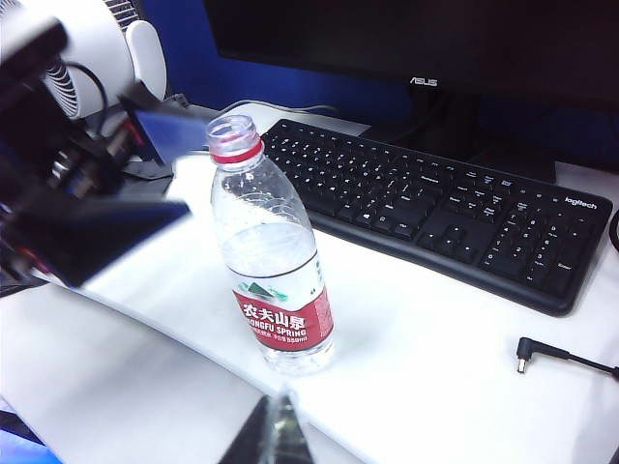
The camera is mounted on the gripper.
- point (153, 63) farther than point (404, 391) by: 34 centimetres
- farther-by point (358, 261) vs point (68, 171): 21 centimetres
- point (459, 188)-point (183, 42) closer to camera: point (459, 188)
- point (384, 44) observed depth: 46 centimetres
- distance between point (459, 188) and point (404, 391): 24 centimetres
